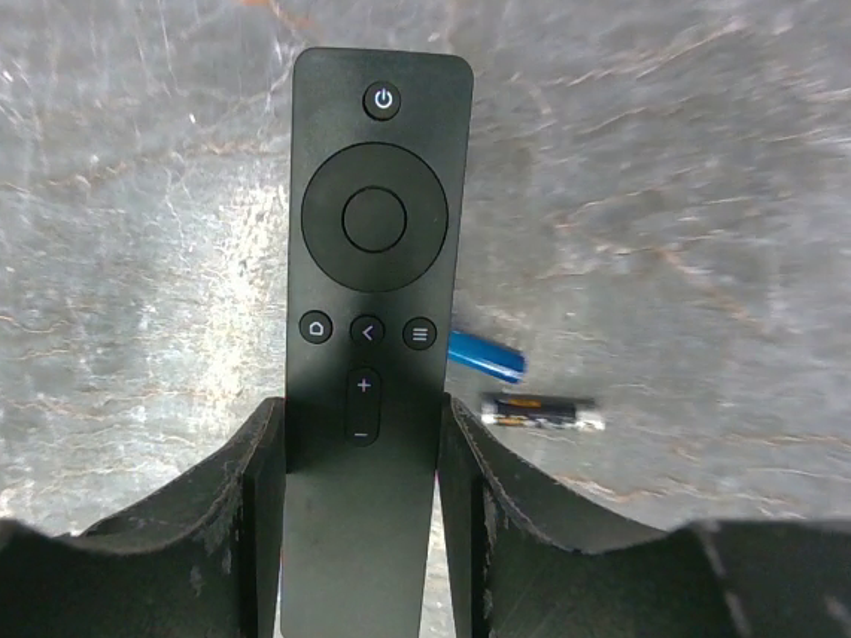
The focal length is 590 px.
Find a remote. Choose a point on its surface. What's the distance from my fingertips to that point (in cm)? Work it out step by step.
Where the fingertips would meet: pixel (362, 412), depth ≈ 14.9 cm
Remote: pixel (382, 117), depth ≈ 12.0 cm
Forward = object depth - fingertip depth = 12.0 - 14.9 = -2.9 cm
Right of the fingertips ≈ 0.4 cm
Down from the fingertips ≈ -6.4 cm
Straight-line distance = sqrt(forward^2 + right^2 + down^2) = sqrt((-2.9)^2 + 0.4^2 + (-6.4)^2) = 7.0 cm
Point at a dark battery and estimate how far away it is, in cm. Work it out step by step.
Location: (504, 410)
Opposite edges: (481, 408), (602, 415)
Size in the image = sqrt((602 - 481)^2 + (415 - 408)^2) = 121 px
Actual size ≈ 4.2 cm
Distance from the camera = focal length * actual size / size in the image = 590 * 4.2 / 121 = 20.5 cm
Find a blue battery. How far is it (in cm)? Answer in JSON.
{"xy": [471, 351], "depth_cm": 20.1}
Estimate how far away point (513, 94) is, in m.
0.191
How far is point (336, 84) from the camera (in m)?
0.118
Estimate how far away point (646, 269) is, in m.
0.199
